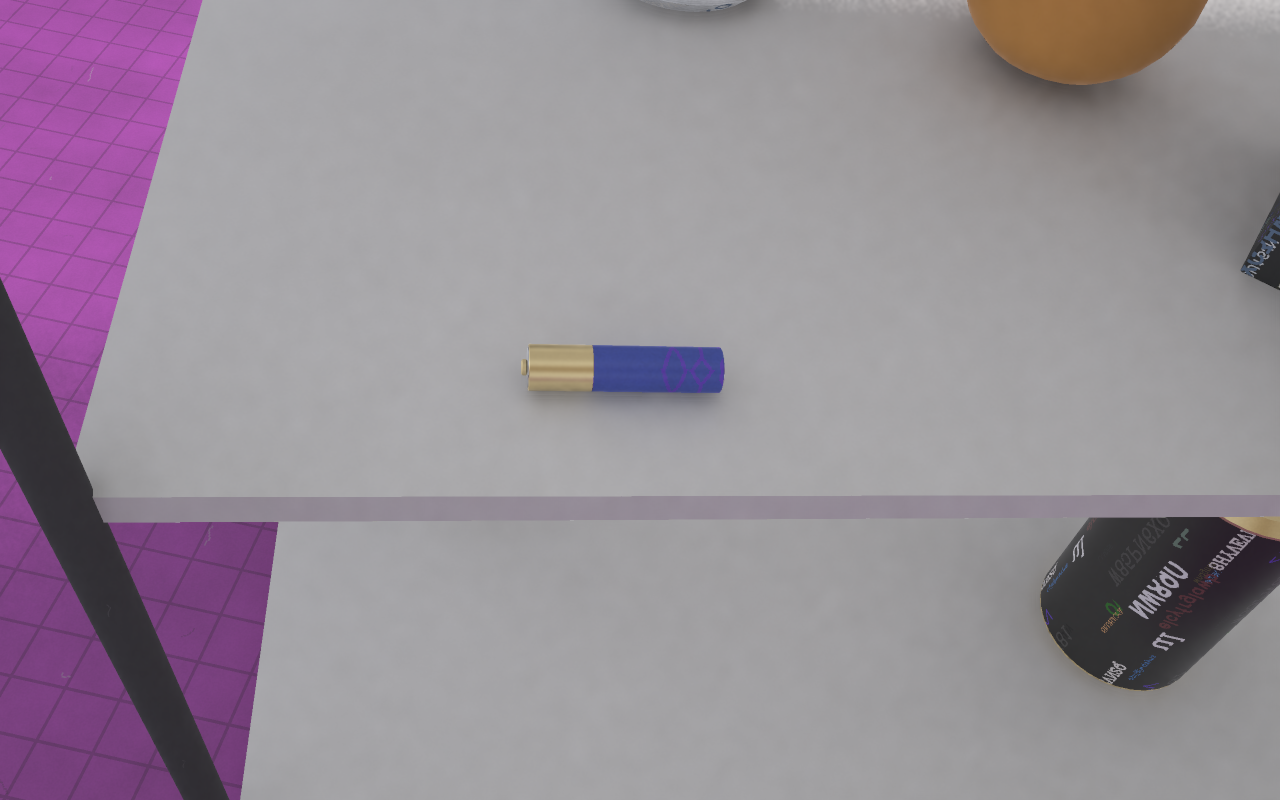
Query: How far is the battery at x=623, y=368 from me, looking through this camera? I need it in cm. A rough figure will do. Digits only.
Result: 25
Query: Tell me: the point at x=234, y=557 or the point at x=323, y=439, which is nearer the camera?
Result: point at x=323, y=439
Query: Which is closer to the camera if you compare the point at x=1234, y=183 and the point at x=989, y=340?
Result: point at x=989, y=340
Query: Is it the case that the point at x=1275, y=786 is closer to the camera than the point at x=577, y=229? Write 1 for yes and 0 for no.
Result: 0
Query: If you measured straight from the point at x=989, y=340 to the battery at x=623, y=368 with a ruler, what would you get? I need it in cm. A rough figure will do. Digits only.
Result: 10
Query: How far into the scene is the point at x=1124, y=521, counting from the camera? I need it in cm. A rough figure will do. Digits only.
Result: 42
